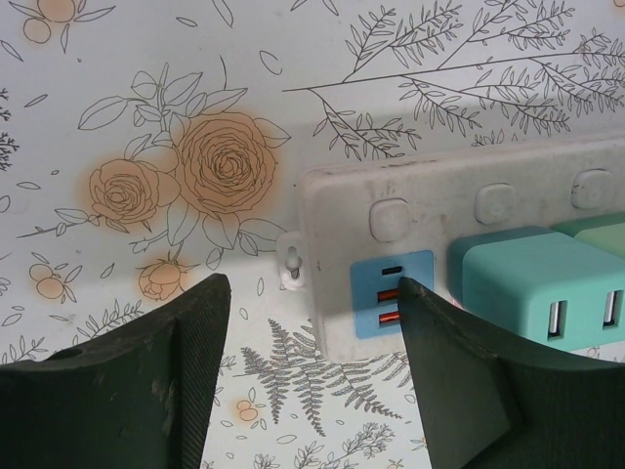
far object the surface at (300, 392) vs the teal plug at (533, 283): surface at (300, 392)
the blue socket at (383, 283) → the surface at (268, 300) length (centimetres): 6
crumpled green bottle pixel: not in this picture
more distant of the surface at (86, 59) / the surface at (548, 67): surface at (548, 67)
